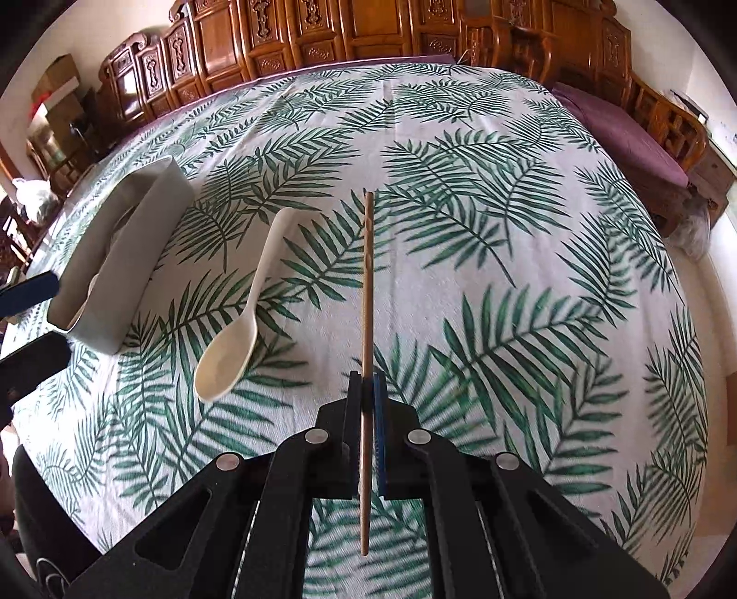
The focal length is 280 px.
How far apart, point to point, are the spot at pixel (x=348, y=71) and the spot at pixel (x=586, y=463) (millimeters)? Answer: Approximately 637 mm.
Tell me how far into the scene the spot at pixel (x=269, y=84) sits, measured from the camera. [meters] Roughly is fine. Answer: Approximately 0.42 m.
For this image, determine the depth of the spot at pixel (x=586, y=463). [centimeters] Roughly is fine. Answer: It's 11 cm away.
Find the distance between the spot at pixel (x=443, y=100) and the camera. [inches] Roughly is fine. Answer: 12 in from the camera.
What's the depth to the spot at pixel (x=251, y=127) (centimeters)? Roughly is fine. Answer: Looks like 32 cm.
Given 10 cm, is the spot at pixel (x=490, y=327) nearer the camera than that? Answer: No.
